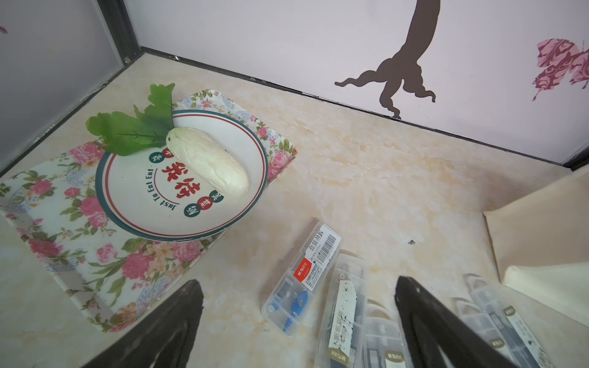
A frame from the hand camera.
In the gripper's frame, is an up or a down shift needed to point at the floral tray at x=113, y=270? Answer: down
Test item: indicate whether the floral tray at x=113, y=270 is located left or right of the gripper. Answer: left
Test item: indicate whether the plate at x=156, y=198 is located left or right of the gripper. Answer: left
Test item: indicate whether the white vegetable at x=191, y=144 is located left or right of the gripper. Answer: left
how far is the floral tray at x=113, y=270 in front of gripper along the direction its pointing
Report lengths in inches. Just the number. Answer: 3.3
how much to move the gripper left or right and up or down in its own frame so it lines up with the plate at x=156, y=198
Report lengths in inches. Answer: 6.7 to the left / 1.9 down
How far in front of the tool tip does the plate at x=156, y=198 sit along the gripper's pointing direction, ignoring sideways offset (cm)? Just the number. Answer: 15.1
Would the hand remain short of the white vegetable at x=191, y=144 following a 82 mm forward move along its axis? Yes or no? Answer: yes
